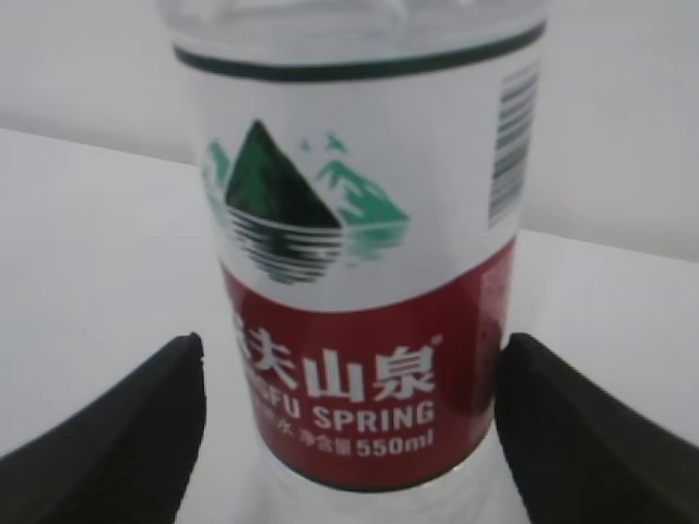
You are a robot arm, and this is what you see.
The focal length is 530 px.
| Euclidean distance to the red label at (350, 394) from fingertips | 2 cm |
